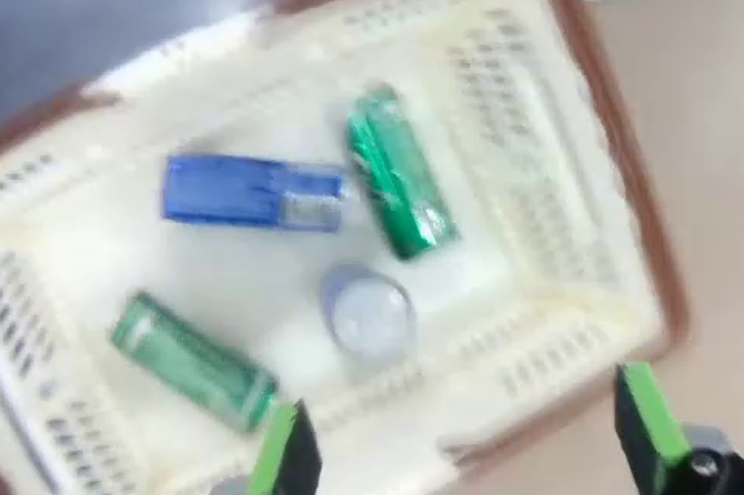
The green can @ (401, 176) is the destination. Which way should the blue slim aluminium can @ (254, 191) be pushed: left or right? Right.
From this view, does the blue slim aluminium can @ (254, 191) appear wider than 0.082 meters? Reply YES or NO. NO.
